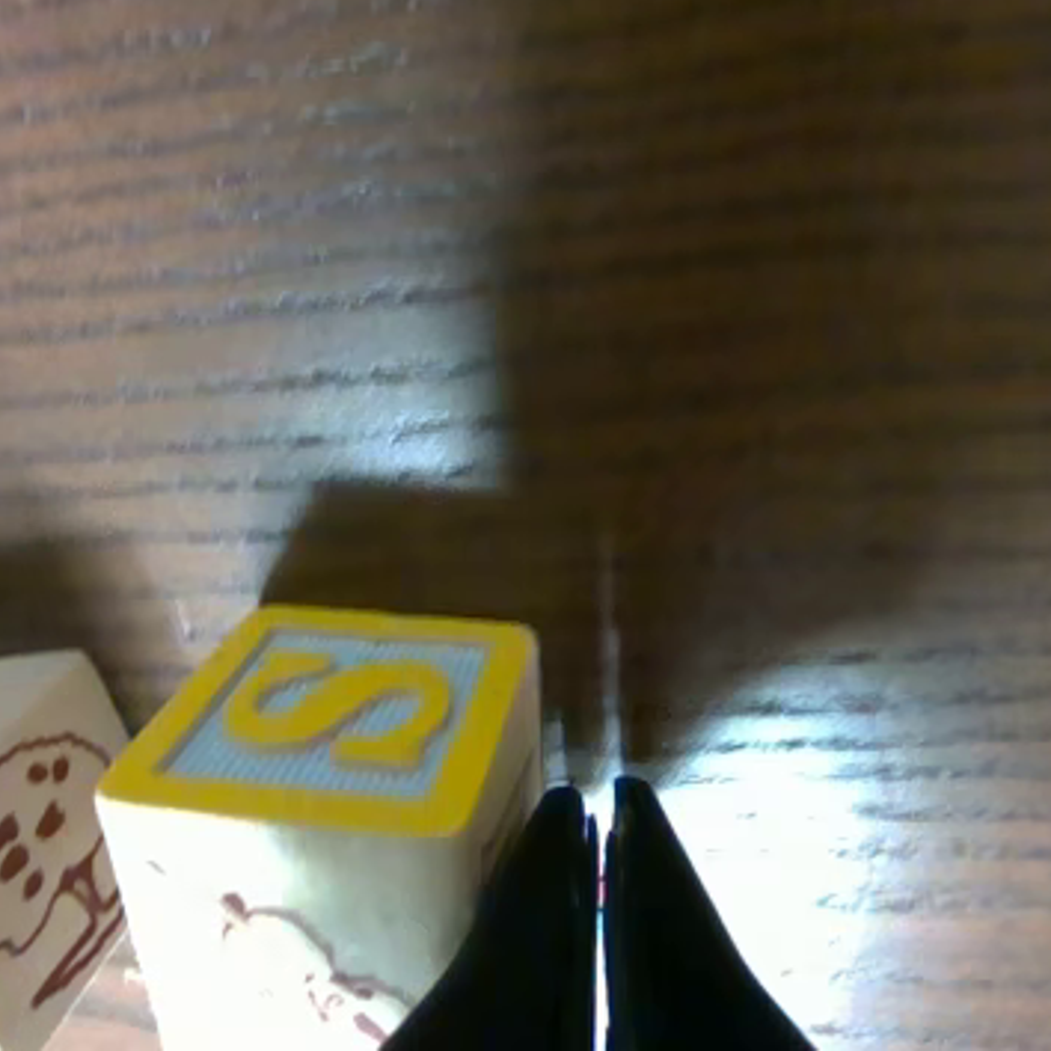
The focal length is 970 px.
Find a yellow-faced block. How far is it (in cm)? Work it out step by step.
Pixel: (316, 797)
Opposite edges: (105, 826), (518, 826)
Size in the image = 518 - 105 = 413 px
True size ≈ 3.4 cm
Distance = focal length * true size / size in the image = 970 * 3.4 / 413 = 8.0 cm
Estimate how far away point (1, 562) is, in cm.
10.2
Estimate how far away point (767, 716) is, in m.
0.096
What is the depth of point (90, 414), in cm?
9.3
